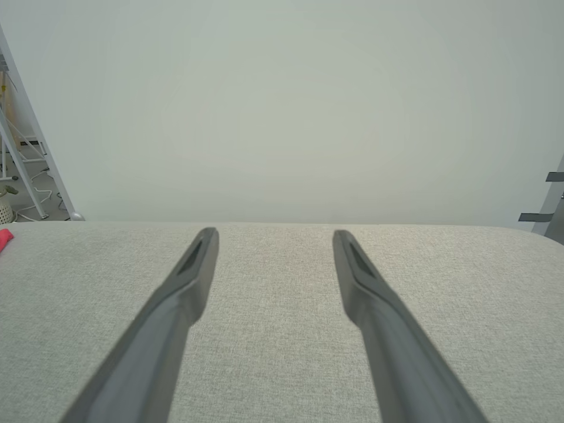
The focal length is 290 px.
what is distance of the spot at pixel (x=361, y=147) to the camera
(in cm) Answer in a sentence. Measured from the camera, the spot at pixel (x=361, y=147) is 59.7 cm away.
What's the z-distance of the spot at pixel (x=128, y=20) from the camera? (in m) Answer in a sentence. The distance between the lens and the spot at pixel (x=128, y=20) is 0.542 m.
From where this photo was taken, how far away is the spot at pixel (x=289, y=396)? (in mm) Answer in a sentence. Seen from the camera, the spot at pixel (x=289, y=396) lies at a depth of 225 mm.
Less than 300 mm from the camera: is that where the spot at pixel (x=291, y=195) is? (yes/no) No.
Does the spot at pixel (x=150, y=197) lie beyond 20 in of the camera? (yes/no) Yes.
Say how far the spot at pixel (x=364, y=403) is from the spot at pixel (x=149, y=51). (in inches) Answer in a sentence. The segment joining the spot at pixel (x=364, y=403) and the spot at pixel (x=149, y=51) has a length of 26.6 in.
